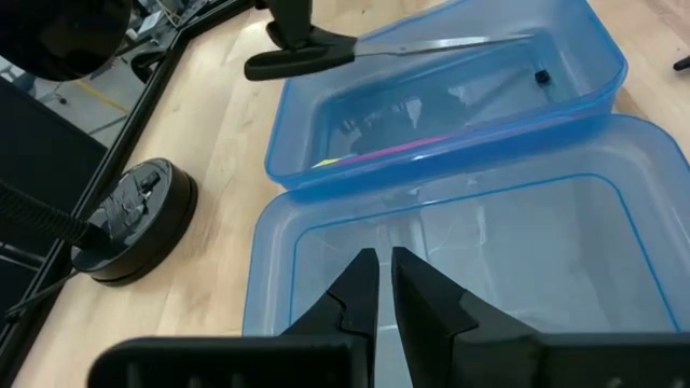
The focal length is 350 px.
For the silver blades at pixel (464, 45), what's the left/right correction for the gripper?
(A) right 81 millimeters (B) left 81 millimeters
(A) right 81 millimeters
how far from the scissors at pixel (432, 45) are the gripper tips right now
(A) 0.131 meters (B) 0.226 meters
(B) 0.226 meters
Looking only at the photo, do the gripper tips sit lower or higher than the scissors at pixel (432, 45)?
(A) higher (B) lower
(B) lower
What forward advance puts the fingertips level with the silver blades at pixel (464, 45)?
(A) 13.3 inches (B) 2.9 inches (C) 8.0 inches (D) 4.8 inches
(C) 8.0 inches
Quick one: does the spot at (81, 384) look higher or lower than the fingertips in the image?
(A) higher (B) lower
(B) lower
